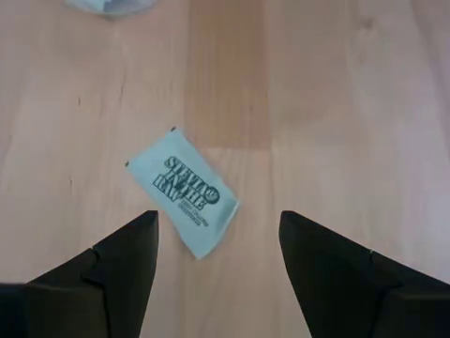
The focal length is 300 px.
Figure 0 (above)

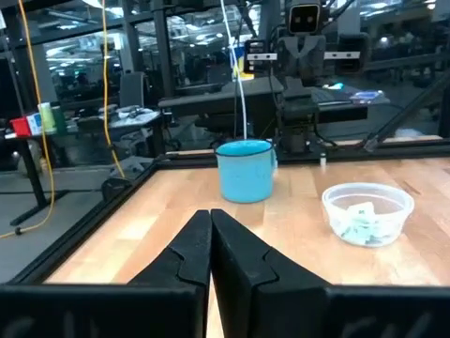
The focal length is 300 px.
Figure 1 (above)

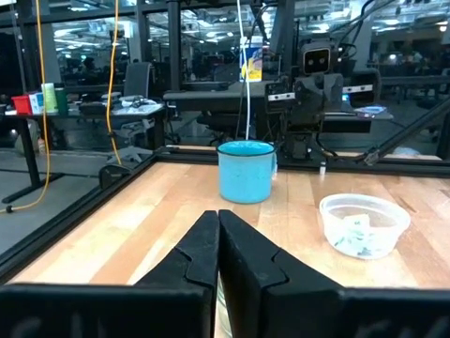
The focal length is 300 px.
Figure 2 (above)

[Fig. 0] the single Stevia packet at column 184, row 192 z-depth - 155 millimetres
